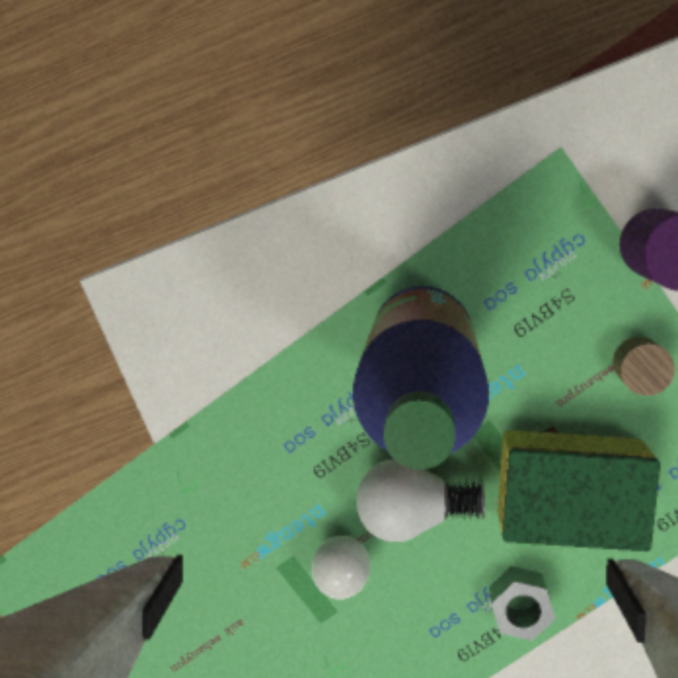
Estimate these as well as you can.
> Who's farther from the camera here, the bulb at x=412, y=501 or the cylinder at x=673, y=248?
The bulb
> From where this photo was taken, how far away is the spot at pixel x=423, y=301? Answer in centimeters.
About 42.5 cm
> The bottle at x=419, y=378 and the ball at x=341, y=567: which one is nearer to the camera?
The bottle
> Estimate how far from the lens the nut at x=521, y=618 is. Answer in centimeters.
About 51.5 cm
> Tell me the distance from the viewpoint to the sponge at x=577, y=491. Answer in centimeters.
About 45.9 cm
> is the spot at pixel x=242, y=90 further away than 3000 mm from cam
No
